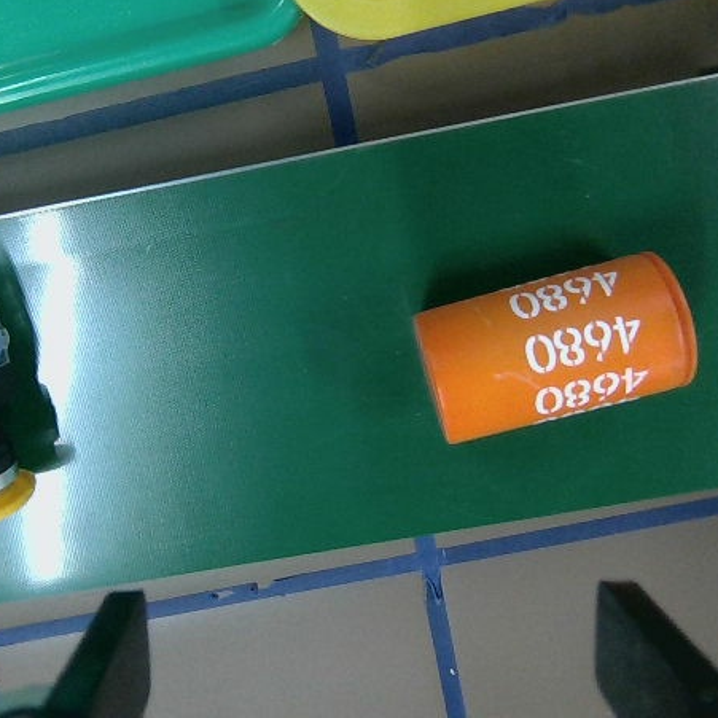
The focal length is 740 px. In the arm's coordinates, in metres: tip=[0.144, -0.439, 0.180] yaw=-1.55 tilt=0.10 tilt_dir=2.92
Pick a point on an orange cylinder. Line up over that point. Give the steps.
Orange cylinder: pixel (593, 336)
Spot straight below the gripper: (352, 423)
Gap right in the image: about 0.075 m
Gap up in the image: about 0.039 m
Image right, in the arm's axes = (cos(yaw), sin(yaw)) = (cos(-1.55), sin(-1.55)) = (0.021, -1.000)
Image up, in the arm's axes = (-sin(yaw), cos(yaw)) = (1.000, 0.021)
Move = gap right * image right + gap up * image up = 0.075 * (0.021, -1.000) + 0.039 * (1.000, 0.021) = (0.041, -0.074) m
Goal = tip + move = (0.144, -0.439) + (0.041, -0.074) = (0.185, -0.513) m
Length of the move = sqrt(0.041^2 + (-0.074)^2) = 0.085 m
Lined up before the move (within 0.02 m)? 0.085 >= 0.02, so no
